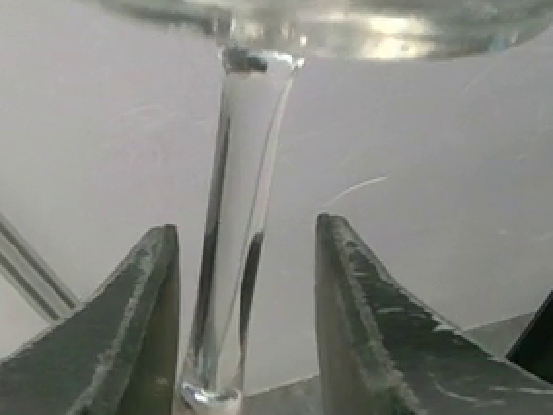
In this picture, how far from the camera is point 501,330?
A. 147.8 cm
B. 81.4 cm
B
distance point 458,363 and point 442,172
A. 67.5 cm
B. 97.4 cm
A
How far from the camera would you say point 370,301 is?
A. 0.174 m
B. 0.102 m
B
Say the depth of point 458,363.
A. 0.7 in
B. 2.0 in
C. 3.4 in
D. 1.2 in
C
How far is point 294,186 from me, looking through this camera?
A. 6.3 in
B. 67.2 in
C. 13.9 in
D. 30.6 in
D
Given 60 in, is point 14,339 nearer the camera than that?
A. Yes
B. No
A
